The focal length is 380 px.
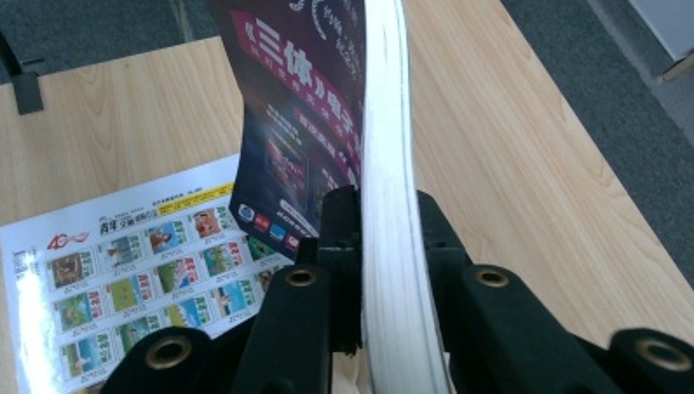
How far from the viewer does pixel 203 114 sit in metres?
0.37

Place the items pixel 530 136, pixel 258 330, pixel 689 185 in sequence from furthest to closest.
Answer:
pixel 689 185 → pixel 530 136 → pixel 258 330

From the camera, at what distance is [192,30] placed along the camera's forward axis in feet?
3.70

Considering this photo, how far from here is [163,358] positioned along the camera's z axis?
5.5cm

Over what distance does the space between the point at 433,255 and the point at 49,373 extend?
322 mm

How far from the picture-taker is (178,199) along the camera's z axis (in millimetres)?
318

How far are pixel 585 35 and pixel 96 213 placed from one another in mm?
1543

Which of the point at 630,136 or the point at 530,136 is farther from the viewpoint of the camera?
the point at 630,136

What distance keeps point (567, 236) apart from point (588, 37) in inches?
49.97

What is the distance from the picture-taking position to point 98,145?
0.34m

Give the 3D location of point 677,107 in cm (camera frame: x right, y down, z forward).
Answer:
(108.0, -29.4, 123.9)

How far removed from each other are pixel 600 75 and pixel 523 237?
1.20 meters

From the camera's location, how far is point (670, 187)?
44.38 inches

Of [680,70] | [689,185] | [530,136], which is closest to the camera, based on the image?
[530,136]

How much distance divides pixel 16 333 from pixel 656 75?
5.583 feet

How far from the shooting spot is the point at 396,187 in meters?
0.07

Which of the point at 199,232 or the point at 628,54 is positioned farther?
the point at 628,54

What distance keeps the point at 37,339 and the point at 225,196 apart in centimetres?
16.9

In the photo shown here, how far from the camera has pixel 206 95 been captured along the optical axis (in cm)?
37.4

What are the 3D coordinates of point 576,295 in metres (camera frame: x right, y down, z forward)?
(0.211, 0.091, 0.349)

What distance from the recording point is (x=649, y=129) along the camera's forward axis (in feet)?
3.92

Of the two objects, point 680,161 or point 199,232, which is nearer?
point 199,232

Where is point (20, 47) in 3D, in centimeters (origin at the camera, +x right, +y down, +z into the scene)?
(-91.9, -41.9, 104.1)
